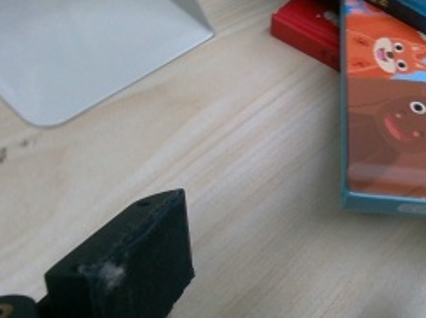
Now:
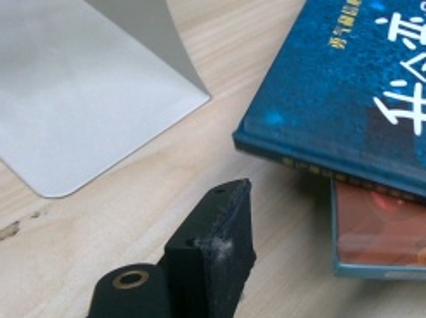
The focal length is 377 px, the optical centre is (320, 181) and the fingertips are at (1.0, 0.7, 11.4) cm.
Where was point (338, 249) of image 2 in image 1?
[348, 178]
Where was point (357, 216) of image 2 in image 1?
[369, 147]
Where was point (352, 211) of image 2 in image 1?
[364, 140]
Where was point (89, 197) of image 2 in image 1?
[81, 129]
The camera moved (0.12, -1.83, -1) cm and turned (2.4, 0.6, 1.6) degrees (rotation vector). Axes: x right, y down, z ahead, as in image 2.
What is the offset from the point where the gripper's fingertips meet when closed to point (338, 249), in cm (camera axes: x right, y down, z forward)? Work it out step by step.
In image 1: (348, 178)
Lens distortion: small
With the camera's turn undone = (348, 178) rotated by (-2.4, -0.6, -1.6) degrees = (344, 193)
Parallax in y = 193 - 249 = -56 px
Pixels from centre = 193 - 181 = 12 px
Depth = (focal length * move down - pixels from centre * move ahead) / parallax = (377 * (-1.83) - 12 * (-1)) / (-56) = (-689.91 - (-12)) / (-56) = -677.91 / (-56) = 12.1 cm
Right of the camera = (x - centre x) * depth / focal length = (338 - 320) * 12.1 / 377 = 0.6 cm
Down from the camera = (y - centre y) * depth / focal length = (249 - 181) * 12.1 / 377 = 2.2 cm
Offset = (right, down, depth) - fingertips = (0.6, 2.2, 12.1) - (1.0, 0.7, 11.4) = (-0.4, 1.5, 0.7) cm
Is that point where the fingertips would close? maybe
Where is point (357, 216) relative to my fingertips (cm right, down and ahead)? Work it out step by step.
In image 1: (369, 147)
Lens distortion: small
With the camera's turn undone = (369, 147) rotated by (-2.4, -0.6, -1.6) degrees = (364, 162)
Parallax in y = 162 - 216 = -54 px
Pixels from centre = 162 - 181 = -19 px
Depth = (focal length * move down - pixels from centre * move ahead) / parallax = (377 * (-1.83) - (-19) * (-1)) / (-54) = (-689.91 - 19) / (-54) = -708.91 / (-54) = 13.1 cm
Right of the camera = (x - centre x) * depth / focal length = (357 - 320) * 13.1 / 377 = 1.3 cm
Down from the camera = (y - centre y) * depth / focal length = (216 - 181) * 13.1 / 377 = 1.2 cm
Offset = (right, down, depth) - fingertips = (1.3, 1.2, 13.1) - (1.0, 0.7, 11.4) = (0.3, 0.5, 1.7) cm
Is that point where the fingertips would close? no
